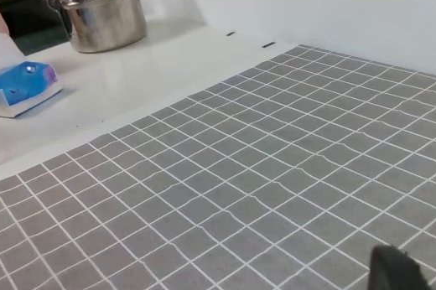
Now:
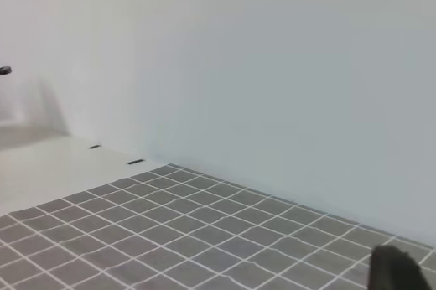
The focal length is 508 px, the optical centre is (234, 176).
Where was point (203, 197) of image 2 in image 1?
[333, 72]
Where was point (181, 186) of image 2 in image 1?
[313, 64]
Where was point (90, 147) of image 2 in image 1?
[226, 35]
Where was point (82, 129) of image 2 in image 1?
[217, 18]
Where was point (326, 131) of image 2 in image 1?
out of view
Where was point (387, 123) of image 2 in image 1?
out of view
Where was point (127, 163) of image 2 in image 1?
[262, 47]
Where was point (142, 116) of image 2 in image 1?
[273, 2]
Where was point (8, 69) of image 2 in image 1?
out of view
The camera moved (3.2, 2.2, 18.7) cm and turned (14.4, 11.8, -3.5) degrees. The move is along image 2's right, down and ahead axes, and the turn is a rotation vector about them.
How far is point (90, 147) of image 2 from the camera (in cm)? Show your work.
In image 1: (226, 35)
Lens distortion: small
Corrected for the turn = (226, 35) rotated by (-14.4, -11.8, 3.5) degrees = (126, 161)
Shift in x = 126 − 90 = 36 px
Pixels from centre = 126 − 234 = -108 px
Depth = (focal length × move right − pixels from centre × move ahead) ÷ shift = (508 × 3.2 − (-108) × 18.7) ÷ 36 = (1625.6 − (-2019.6)) ÷ 36 = 3645.2 ÷ 36 = 101.3 cm
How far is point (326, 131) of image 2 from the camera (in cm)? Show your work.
In image 1: out of view, so can't triangulate
Estimated depth ≈ 64.6 cm
